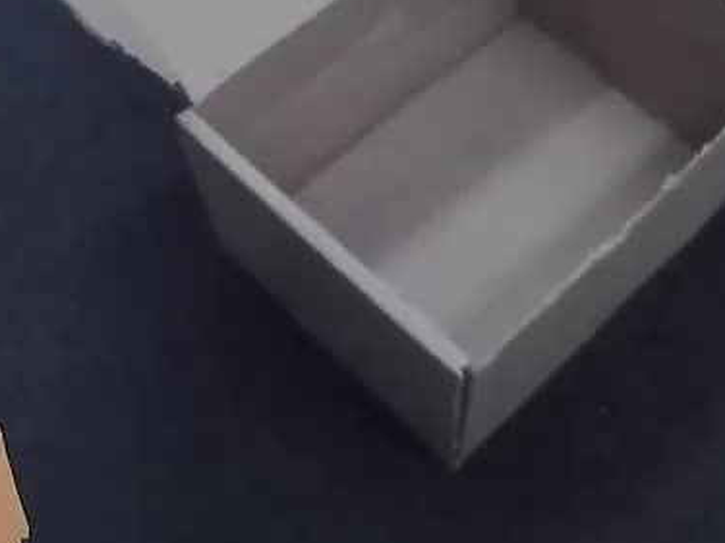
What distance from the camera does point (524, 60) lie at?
0.447 meters

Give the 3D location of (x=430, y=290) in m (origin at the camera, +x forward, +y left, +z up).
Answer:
(0.399, -0.025, -0.007)

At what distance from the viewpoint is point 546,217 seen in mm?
412

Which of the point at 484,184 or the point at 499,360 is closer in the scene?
the point at 499,360

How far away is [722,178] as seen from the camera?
1.225 ft

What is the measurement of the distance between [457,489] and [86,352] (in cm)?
14.8

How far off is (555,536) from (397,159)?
0.533 ft

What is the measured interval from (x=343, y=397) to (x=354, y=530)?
50 mm

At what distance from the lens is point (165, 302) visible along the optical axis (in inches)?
15.79

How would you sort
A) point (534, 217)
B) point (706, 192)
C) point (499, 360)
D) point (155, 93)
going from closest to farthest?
point (499, 360)
point (706, 192)
point (534, 217)
point (155, 93)

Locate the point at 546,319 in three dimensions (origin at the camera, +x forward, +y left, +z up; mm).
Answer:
(307, -53, -14)

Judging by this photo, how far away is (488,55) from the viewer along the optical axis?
1.472 ft

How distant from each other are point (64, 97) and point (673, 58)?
25.8 centimetres

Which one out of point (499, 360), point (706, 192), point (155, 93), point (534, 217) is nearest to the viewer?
point (499, 360)

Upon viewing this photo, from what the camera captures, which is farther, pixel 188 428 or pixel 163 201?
pixel 163 201

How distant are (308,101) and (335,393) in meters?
0.106

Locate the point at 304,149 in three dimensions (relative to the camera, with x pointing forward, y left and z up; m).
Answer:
(0.404, 0.022, 0.046)

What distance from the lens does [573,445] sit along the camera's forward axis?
1.213ft

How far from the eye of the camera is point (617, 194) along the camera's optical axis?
415 mm

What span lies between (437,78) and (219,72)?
0.445 feet

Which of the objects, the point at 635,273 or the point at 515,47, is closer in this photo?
the point at 635,273

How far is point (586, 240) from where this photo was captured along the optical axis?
1.333ft

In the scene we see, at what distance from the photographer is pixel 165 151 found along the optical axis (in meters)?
0.432
